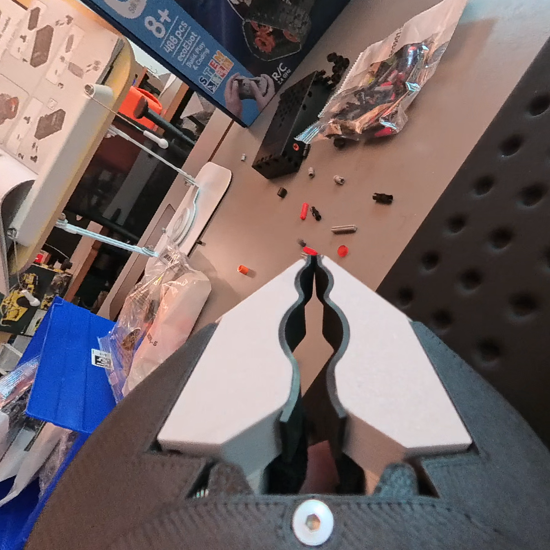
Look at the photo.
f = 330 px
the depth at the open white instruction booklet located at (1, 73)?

17.8in

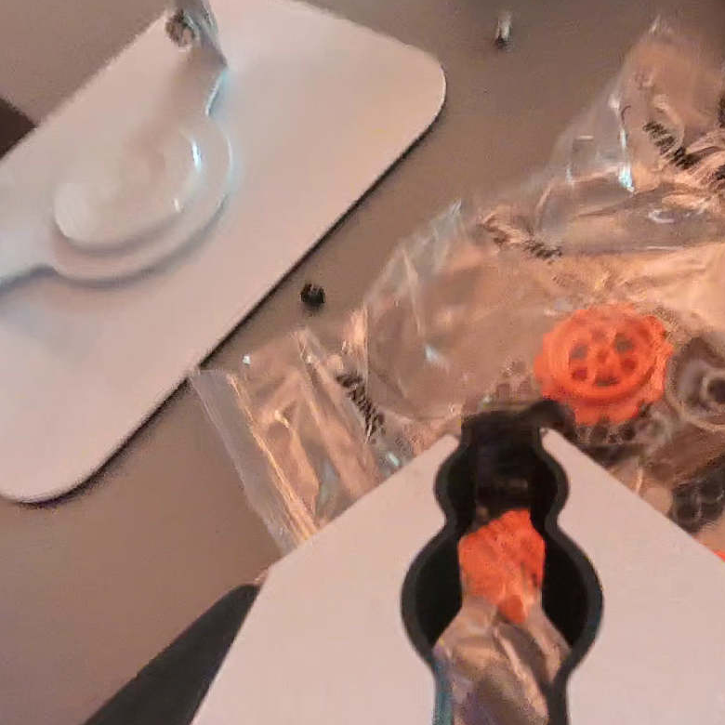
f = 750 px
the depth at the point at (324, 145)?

12.5in

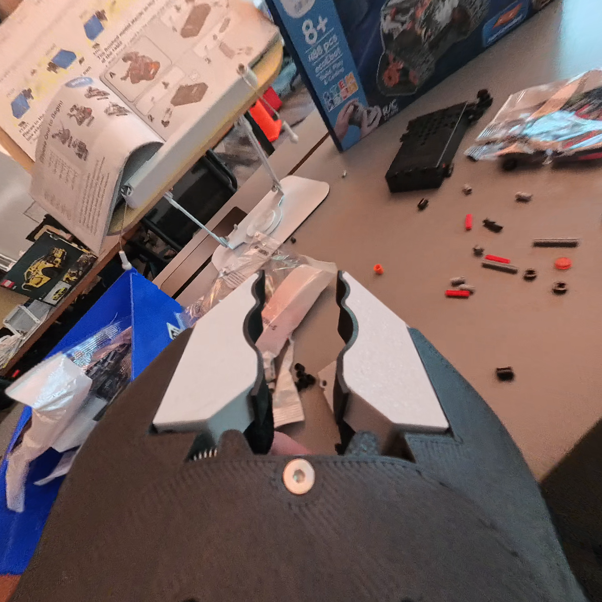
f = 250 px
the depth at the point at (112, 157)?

10.7in

